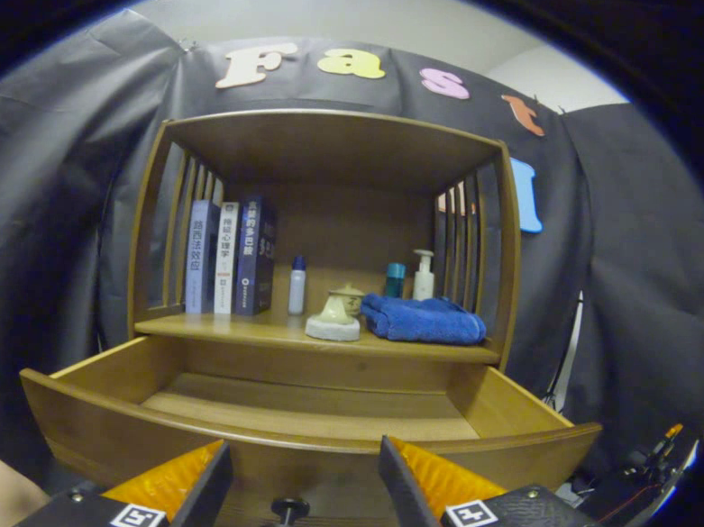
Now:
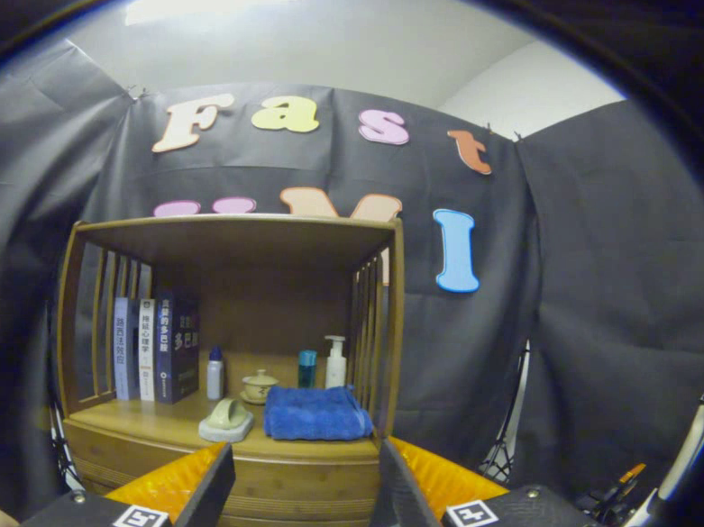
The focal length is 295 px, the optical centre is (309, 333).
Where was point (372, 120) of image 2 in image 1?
[433, 76]
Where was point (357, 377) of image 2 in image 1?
[448, 292]
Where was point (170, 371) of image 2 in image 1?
[253, 277]
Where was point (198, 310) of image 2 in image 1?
[276, 223]
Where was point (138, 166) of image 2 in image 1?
[199, 100]
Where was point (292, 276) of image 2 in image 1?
[375, 196]
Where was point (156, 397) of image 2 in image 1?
[233, 309]
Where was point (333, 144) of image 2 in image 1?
[401, 90]
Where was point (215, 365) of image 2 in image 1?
[299, 274]
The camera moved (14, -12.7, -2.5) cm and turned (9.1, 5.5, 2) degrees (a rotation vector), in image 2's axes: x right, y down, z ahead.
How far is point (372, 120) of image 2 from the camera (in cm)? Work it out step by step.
Match in image 1: (433, 76)
Lens distortion: too large to triangulate
Depth by eye ≈ 82.8 cm
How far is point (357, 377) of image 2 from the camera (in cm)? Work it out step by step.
Match in image 1: (448, 292)
Lens distortion: too large to triangulate
Depth by eye ≈ 64.9 cm
